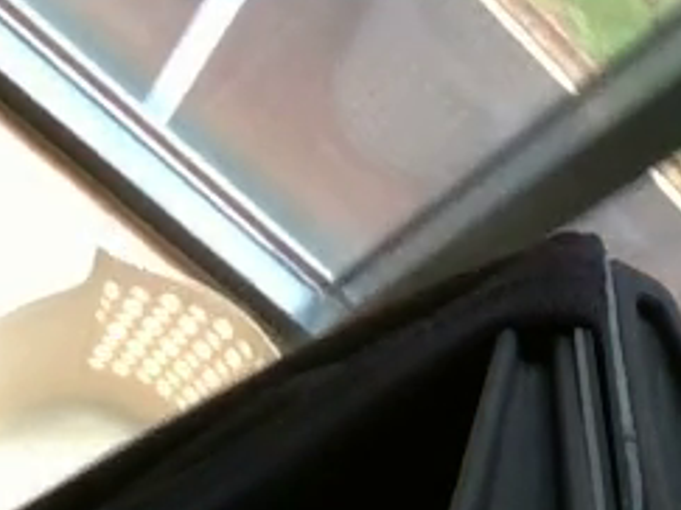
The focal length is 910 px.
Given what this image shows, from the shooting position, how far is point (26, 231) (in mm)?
1361

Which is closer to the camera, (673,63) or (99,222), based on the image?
(673,63)

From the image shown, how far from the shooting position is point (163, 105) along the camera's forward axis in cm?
141.5

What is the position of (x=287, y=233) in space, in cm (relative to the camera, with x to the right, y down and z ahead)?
(-7.4, -3.0, 144.5)

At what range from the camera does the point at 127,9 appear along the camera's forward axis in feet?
4.33

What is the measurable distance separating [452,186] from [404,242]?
0.11 metres

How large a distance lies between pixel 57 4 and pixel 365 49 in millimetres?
514

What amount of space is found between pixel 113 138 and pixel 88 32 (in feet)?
0.49

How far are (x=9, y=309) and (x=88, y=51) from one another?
570mm

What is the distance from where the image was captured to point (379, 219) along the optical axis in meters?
1.32

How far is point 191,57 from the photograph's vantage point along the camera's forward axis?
1.31m

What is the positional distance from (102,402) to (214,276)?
275 mm

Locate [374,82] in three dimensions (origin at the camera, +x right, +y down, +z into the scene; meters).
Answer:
(0.047, -0.211, 1.151)

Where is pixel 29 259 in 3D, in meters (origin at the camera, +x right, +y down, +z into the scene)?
(-0.414, 0.010, 1.345)

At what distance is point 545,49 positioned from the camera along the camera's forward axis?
3.219 ft

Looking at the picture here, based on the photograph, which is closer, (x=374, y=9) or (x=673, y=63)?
(x=673, y=63)

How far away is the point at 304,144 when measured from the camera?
1300mm

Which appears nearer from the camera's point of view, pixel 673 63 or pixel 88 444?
pixel 673 63

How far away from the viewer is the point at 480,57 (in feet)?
3.39

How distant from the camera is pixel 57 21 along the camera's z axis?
1.42m

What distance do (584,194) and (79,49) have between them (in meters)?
0.87
